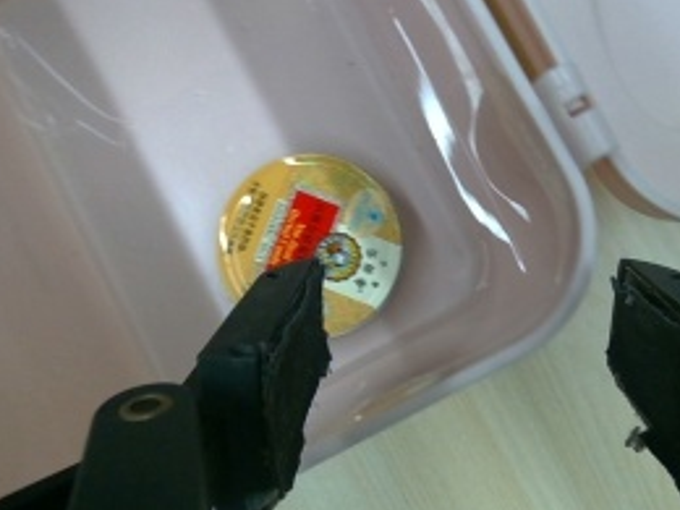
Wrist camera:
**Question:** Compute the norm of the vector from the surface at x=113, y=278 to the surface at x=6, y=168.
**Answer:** 0.061 metres

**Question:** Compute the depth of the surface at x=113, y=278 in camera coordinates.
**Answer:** 0.250 metres

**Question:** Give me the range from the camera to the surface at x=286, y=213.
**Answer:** 0.218 metres

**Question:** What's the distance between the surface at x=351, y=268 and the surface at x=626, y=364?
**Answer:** 0.131 metres

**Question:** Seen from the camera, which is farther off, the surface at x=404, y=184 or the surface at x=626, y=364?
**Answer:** the surface at x=404, y=184

